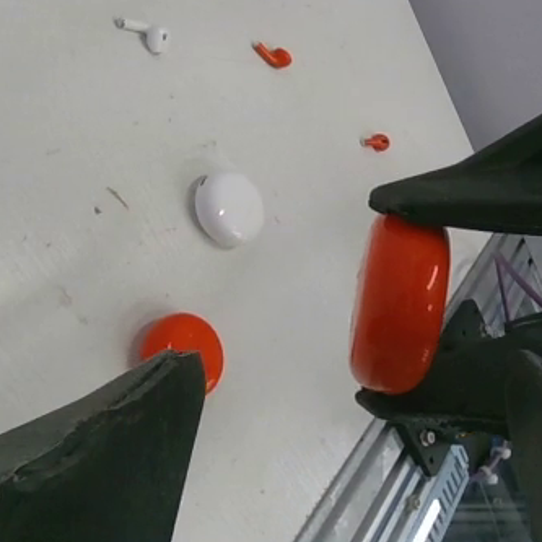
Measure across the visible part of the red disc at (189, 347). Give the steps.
Real size ≈ 4.7 cm
Edges: (149, 327), (223, 365)
Size in pixels = √((223 − 149)² + (365 − 327)²) = 83 px
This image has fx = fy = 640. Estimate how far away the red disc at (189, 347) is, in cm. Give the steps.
Depth = focal length × real size / size in pixels = 640 × 4.7 / 83 = 36.2 cm
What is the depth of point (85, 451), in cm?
8.6
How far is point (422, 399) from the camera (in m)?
0.167
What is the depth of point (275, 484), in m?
0.398
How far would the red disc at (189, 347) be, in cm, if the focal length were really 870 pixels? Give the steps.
Depth = focal length × real size / size in pixels = 870 × 4.7 / 83 = 49.3 cm
